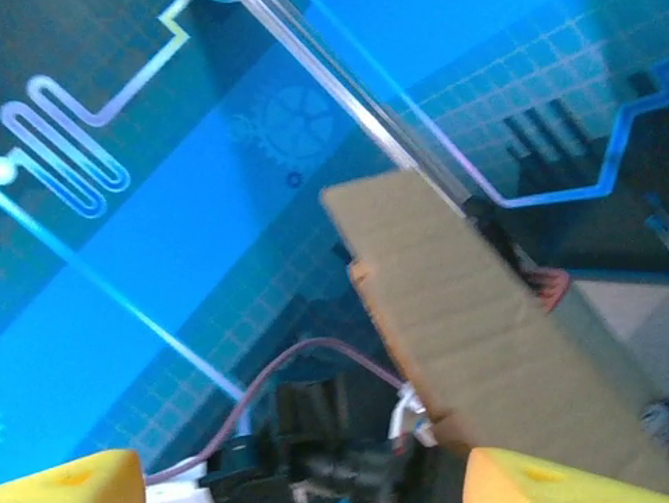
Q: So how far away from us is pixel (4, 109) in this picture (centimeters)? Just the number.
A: 76.2
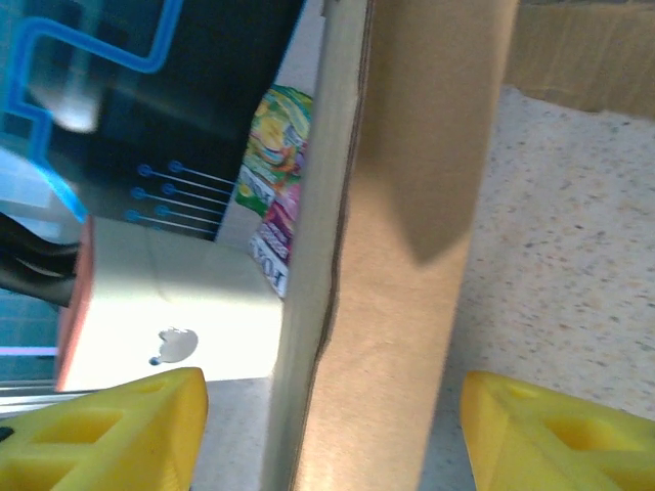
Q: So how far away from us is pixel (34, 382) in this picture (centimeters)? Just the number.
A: 63.9
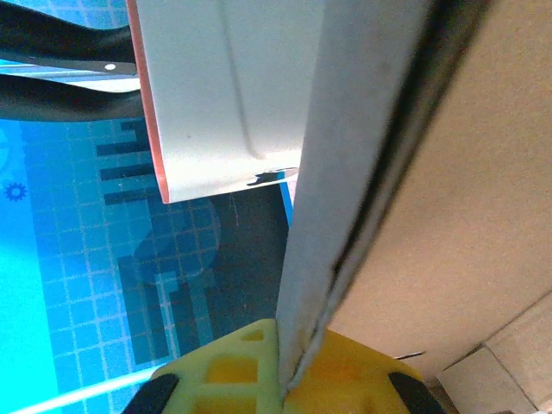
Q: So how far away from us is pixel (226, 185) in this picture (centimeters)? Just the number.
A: 23.9
